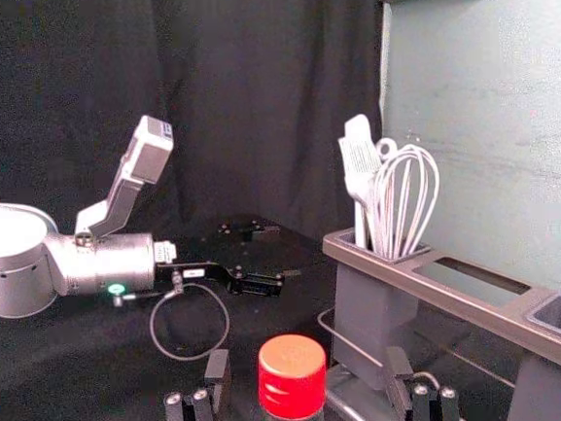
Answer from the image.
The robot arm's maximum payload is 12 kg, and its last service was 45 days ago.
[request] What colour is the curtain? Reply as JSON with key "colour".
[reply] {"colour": "black"}
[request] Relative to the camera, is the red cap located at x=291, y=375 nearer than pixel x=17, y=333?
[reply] Yes.
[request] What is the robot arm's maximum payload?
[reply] The robot arm's maximum payload is 12 kg.
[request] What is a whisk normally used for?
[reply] It is used for beating or mixing ingredients such as eggs or cream.
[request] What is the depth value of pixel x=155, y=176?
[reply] The camera is 31.2 cm from pixel x=155, y=176.
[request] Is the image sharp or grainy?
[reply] Somewhat grainy and soft
